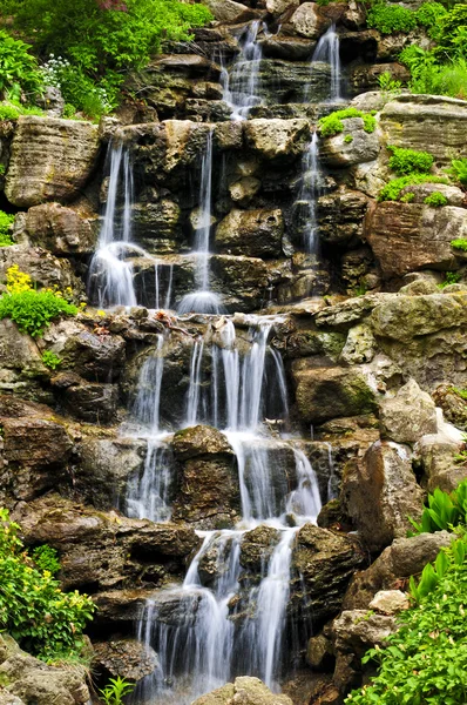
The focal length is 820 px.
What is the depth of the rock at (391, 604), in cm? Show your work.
Endpoints: (368, 604), (409, 601)
Actual span ≈ 35.5 cm
Span in pixels = √((409 − 368)² + (604 − 601)²) = 41 px
Depth = focal length × actual span / span in pixels = 820 × 35.5 / 41 = 710.0 cm
